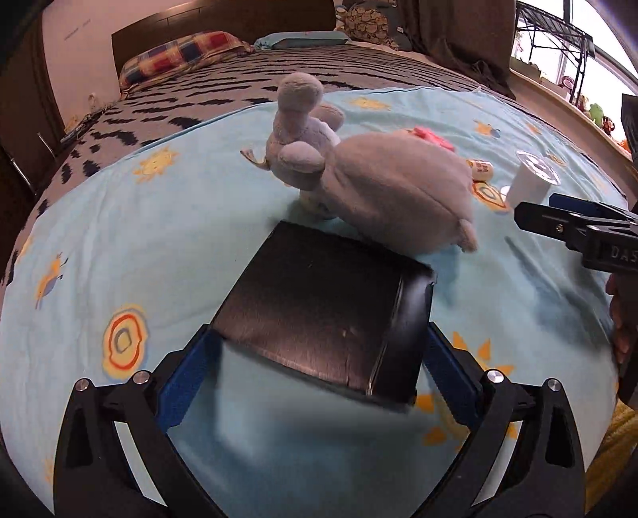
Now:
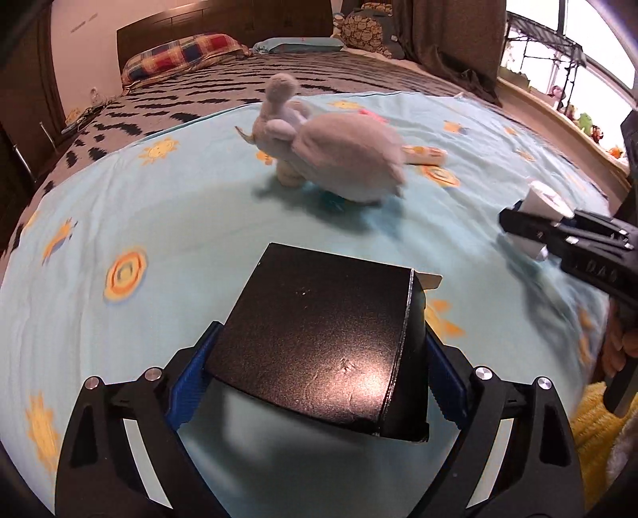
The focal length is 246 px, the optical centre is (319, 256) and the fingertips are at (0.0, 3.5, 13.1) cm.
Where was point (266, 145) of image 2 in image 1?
[284, 174]
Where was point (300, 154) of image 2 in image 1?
[332, 194]
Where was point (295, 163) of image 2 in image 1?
[325, 200]
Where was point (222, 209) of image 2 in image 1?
[234, 250]
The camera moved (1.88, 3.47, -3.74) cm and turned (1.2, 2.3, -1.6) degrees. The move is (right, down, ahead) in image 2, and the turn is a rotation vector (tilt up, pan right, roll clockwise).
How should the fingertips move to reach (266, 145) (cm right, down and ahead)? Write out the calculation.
In image 1: (284, 174)
Lens distortion: too large to triangulate
Depth by eye ≈ 15.2 cm
Right of the camera ≈ -3.6 cm
Down from the camera ≈ -7.5 cm
From the fingertips = (right, down, depth) − fingertips = (-3.6, -7.5, 15.2) − (0.0, 3.5, 13.1) = (-3.6, -11.0, 2.1) cm
Would closing now pinch that exact spot? no
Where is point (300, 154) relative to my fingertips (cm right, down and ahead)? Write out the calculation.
In image 1: (332, 194)
Lens distortion: too large to triangulate
Depth by eye ≈ 13.7 cm
Right of the camera ≈ -1.1 cm
Down from the camera ≈ -6.1 cm
From the fingertips = (right, down, depth) − fingertips = (-1.1, -6.1, 13.7) − (0.0, 3.5, 13.1) = (-1.1, -9.6, 0.6) cm
Would closing now pinch that exact spot? no
